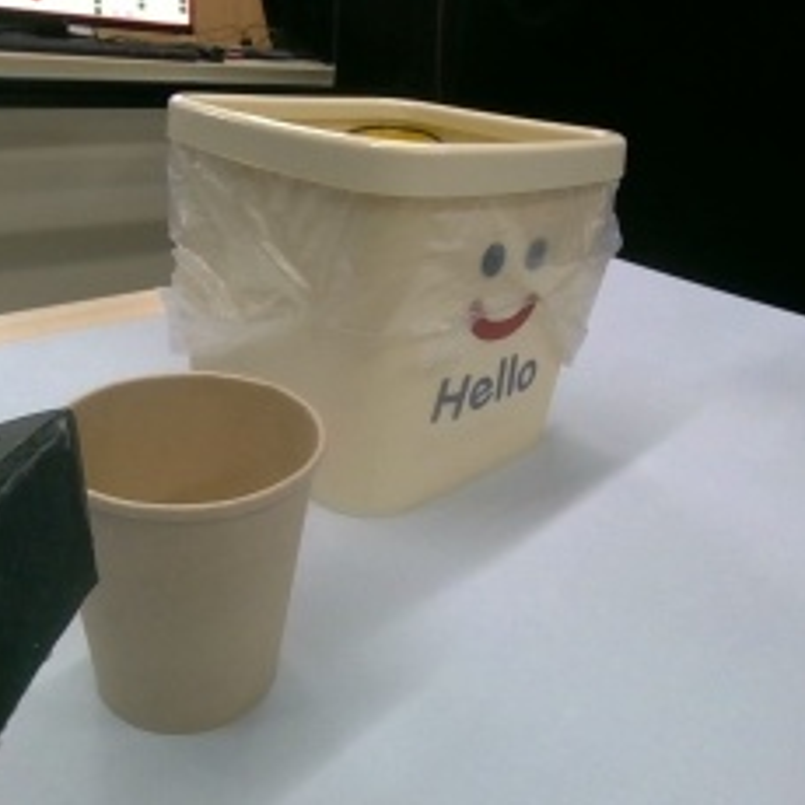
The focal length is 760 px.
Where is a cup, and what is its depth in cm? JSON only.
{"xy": [197, 442], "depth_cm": 23.6}
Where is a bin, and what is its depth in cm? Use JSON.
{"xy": [393, 225], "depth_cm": 25.0}
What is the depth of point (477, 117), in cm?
38.6
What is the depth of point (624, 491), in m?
0.35
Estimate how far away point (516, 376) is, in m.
0.34
